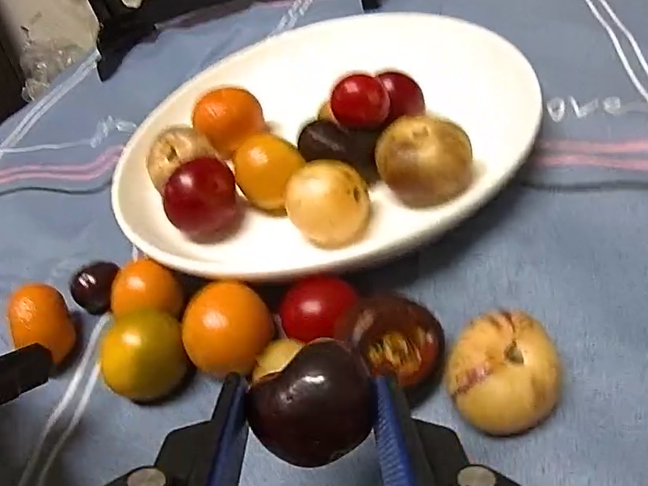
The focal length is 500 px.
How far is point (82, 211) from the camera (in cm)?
33.6
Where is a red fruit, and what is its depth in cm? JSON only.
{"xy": [358, 99], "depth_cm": 23.4}
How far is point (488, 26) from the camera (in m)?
0.350
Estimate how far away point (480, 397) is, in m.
0.146
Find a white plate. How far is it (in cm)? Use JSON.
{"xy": [474, 78], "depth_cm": 28.4}
